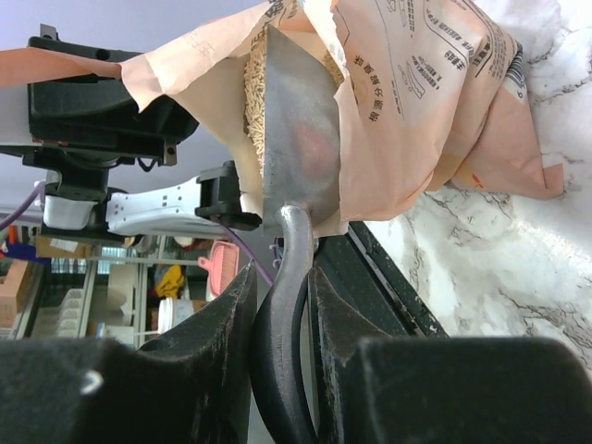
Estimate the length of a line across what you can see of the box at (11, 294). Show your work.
Real size ≈ 39.1 cm
Opposite edges: (3, 326), (20, 260)
Size in the image = √((20 - 3)² + (326 - 260)²) = 68 px
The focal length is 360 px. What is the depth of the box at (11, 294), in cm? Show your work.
Distance from the camera = focal length × real size / size in the image = 360 × 39.1 / 68 = 207.0 cm
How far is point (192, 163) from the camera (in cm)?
78.7
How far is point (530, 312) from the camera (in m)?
0.239
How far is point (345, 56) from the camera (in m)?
0.157
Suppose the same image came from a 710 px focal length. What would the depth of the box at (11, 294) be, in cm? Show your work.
Distance from the camera = focal length × real size / size in the image = 710 × 39.1 / 68 = 408.2 cm
